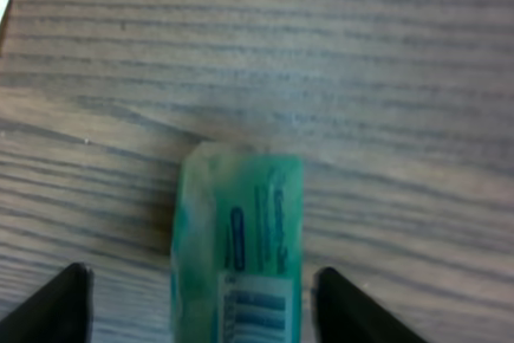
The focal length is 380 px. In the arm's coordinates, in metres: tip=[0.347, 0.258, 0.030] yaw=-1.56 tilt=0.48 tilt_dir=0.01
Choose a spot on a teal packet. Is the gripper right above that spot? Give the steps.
Teal packet: at (238, 213)
Going straight down, the gripper lands at: (211, 285)
Offset right in the picture ≈ 0.005 m
Offset up in the picture ≈ 0.020 m
Picture right, in the arm's axes = (cos(yaw), sin(yaw)) = (cos(-1.56), sin(-1.56)) = (0.011, -1.000)
Picture up, in the arm's axes = (-sin(yaw), cos(yaw)) = (1.000, 0.011)
Move = offset right × picture right + offset up × picture up = 0.005 × (0.011, -1.000) + 0.020 × (1.000, 0.011) = (0.020, -0.005) m
Goal = tip + move = (0.347, 0.258) + (0.020, -0.005) = (0.367, 0.253) m
Distance to move = √(0.020² + (-0.005)²) = 0.021 m
Lined up (within 0.02 m)? 0.021 ≥ 0.02, so no
